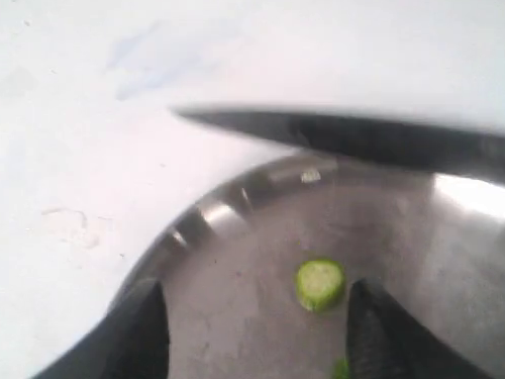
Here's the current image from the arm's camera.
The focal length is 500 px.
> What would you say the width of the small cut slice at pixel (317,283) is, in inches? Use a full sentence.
The real width of the small cut slice at pixel (317,283) is roughly 1 in.
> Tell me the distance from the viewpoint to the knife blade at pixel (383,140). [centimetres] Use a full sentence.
The knife blade at pixel (383,140) is at a depth of 28 cm.
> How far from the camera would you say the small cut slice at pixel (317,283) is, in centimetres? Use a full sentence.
Measured from the camera, the small cut slice at pixel (317,283) is 24 cm away.
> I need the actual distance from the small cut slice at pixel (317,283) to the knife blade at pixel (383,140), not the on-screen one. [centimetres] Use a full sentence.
In the real scene, the small cut slice at pixel (317,283) and the knife blade at pixel (383,140) are separated by 9 cm, point to point.
